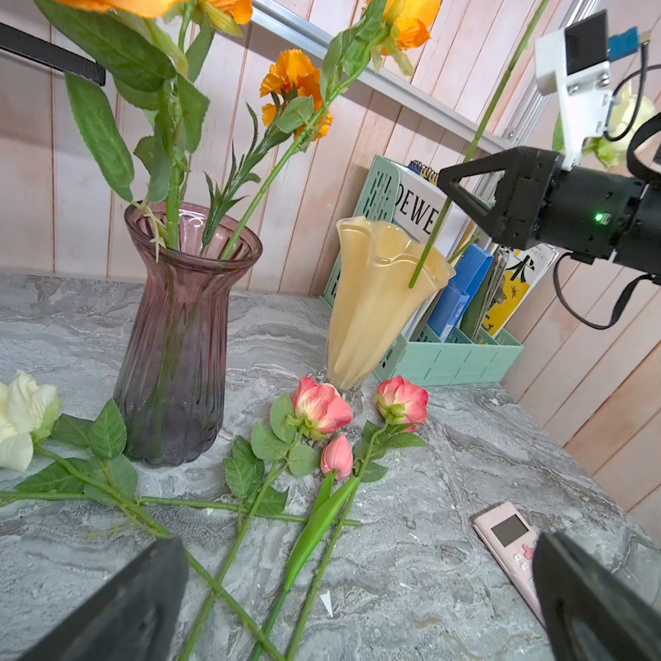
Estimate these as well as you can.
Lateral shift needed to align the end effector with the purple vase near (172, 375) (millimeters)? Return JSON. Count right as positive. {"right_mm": -156}
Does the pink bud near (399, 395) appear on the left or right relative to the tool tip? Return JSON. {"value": "right"}
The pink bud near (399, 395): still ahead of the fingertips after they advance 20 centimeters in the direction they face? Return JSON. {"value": true}
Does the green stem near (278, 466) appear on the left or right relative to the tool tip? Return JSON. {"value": "left"}
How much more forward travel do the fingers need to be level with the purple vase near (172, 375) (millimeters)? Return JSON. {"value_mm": 201}
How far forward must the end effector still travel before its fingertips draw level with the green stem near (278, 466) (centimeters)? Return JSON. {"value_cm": 23.5}
